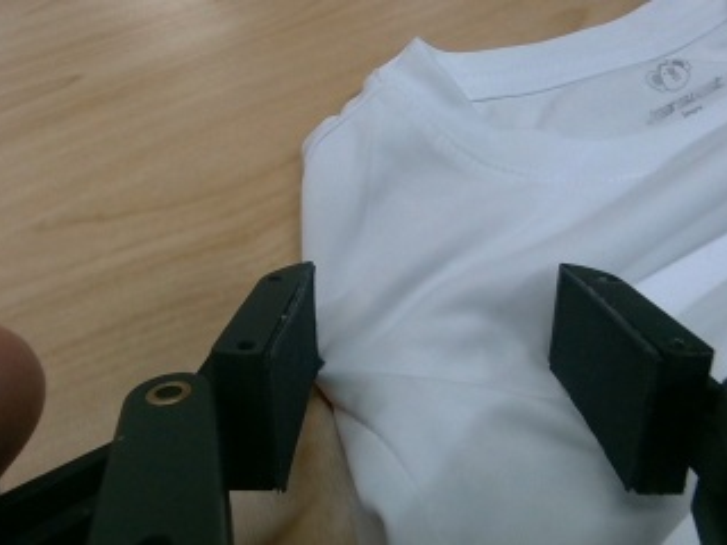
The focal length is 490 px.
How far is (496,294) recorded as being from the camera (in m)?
0.10

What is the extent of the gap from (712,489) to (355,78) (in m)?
0.14

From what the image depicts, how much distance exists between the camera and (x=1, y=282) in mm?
127

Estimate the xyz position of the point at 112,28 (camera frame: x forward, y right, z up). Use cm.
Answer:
(18.1, -8.9, 8.7)

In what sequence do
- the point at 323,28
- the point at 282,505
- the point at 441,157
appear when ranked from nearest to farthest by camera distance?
the point at 282,505, the point at 441,157, the point at 323,28

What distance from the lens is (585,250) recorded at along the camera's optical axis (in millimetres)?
102

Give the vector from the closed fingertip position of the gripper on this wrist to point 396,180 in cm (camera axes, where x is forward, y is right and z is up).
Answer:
(1.0, -0.8, 3.0)

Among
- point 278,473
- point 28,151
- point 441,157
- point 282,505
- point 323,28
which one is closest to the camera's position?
point 278,473

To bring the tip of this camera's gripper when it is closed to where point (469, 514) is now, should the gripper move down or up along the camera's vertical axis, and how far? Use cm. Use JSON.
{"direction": "down", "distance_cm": 3.2}

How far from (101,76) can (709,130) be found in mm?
189

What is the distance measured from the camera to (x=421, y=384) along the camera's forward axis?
0.09 m

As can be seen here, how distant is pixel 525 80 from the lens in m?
0.15

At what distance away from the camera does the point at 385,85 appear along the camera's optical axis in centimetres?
14.4

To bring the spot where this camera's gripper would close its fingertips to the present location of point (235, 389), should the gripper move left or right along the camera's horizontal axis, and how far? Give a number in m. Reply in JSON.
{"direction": "left", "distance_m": 0.034}

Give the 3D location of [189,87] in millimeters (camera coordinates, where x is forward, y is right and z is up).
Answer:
(162, -56, 60)

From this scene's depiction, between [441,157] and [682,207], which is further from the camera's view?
[441,157]

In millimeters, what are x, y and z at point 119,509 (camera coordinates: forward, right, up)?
(49, -24, -23)

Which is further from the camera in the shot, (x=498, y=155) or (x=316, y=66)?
(x=316, y=66)

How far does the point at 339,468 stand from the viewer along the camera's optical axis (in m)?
0.09

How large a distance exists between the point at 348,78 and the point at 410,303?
0.09m

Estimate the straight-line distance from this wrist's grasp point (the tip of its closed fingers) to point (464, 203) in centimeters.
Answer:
2.5

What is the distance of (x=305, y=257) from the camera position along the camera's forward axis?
11.0 centimetres

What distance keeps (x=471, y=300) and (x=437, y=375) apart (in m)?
0.02

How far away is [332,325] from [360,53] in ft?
0.36

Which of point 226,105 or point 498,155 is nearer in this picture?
point 498,155

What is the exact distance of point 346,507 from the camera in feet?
0.29

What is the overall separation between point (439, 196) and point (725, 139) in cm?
7.6
